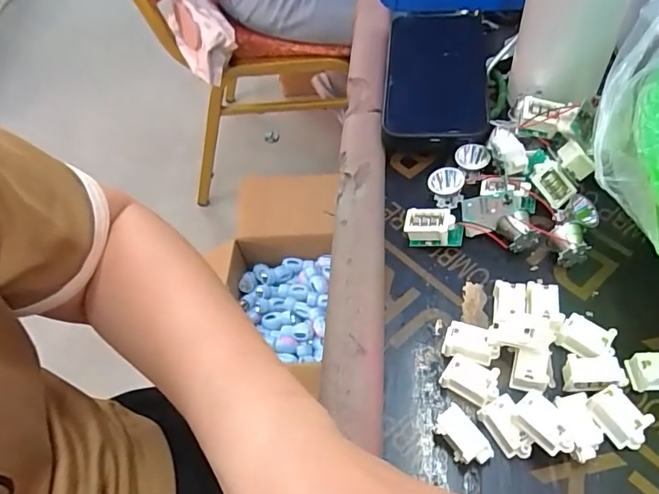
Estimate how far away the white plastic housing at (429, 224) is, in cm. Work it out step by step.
Edge pixels: (403, 226), (454, 226)
Actual size ≈ 3.2 cm
Size in pixels = 454 − 403 = 51 px
Focal length ≈ 490 px
Depth = focal length × actual size ÷ size in pixels = 490 × 3.2 ÷ 51 = 30.7 cm
